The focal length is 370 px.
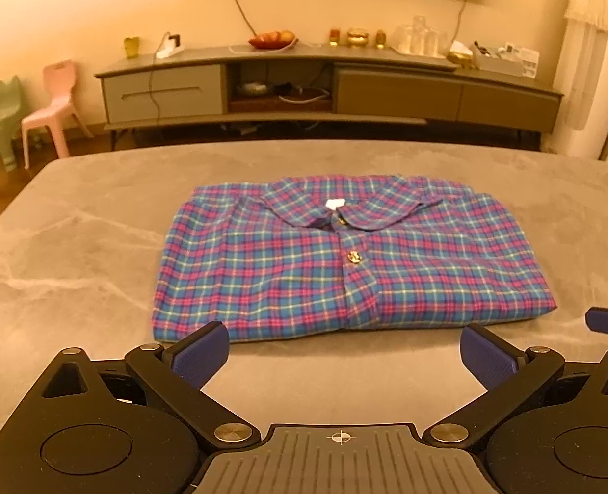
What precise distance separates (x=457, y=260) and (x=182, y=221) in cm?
29.0

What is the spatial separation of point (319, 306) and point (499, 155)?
48.5 cm

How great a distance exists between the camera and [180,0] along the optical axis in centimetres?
148.1

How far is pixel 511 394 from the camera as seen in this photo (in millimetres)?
67

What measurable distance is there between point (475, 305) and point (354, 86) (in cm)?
144.2

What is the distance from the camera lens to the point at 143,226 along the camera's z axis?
1.322 ft

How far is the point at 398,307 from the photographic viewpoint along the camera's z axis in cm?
28.3

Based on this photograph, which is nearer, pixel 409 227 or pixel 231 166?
pixel 409 227

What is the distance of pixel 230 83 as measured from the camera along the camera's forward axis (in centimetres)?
156.1

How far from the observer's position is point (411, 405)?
0.773 ft

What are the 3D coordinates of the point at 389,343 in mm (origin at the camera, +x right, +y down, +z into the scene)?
(68, 78, 281)

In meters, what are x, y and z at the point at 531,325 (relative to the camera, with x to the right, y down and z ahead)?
(0.207, 0.073, 0.281)

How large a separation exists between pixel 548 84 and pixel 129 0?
2335 millimetres

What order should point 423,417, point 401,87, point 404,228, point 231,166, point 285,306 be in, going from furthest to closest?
point 401,87 > point 231,166 > point 404,228 > point 285,306 > point 423,417

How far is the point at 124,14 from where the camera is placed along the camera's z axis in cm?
148.8

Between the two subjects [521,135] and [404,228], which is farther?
[521,135]

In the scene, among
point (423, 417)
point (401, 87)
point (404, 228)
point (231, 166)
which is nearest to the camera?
point (423, 417)

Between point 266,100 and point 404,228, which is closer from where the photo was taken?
point 404,228

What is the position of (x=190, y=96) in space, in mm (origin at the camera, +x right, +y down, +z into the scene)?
(-541, -694, 1533)

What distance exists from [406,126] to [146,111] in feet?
4.340

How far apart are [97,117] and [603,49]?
2.828m

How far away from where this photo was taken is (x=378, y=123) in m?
1.773

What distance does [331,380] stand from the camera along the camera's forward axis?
0.257 meters
